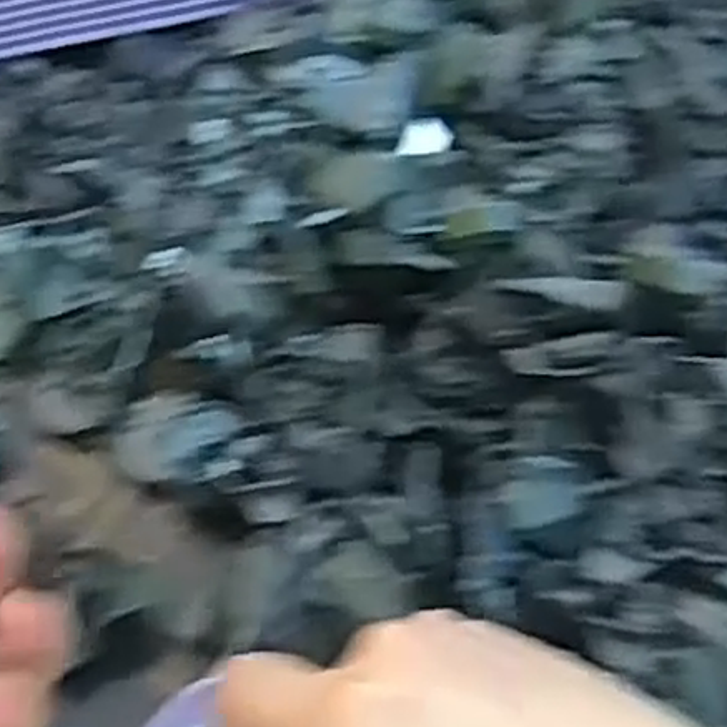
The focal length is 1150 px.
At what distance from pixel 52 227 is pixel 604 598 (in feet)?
0.907

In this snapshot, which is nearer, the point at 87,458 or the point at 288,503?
the point at 288,503

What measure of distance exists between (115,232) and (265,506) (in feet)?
0.502

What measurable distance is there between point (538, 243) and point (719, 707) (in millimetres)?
175

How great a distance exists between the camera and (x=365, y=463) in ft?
1.569

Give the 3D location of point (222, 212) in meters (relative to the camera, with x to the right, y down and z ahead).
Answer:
(-0.063, -0.068, 0.504)

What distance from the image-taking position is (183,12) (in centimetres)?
63.3

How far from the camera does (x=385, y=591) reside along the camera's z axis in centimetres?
40.4

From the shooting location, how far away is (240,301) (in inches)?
19.01

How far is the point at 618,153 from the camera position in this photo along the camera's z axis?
464mm

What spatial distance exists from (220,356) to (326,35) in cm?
17.0

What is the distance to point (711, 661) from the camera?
16.02 inches

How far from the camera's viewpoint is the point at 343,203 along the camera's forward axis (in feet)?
1.620

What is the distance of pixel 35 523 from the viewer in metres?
0.460

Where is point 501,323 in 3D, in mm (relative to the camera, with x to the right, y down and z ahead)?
(52, -17, 449)

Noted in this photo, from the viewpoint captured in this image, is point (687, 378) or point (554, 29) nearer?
point (687, 378)

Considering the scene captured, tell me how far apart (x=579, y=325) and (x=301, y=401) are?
0.111m

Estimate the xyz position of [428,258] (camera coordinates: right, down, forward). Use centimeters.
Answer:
(2.6, -4.4, 47.2)

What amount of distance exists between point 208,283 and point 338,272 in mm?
57

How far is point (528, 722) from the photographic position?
0.290 metres
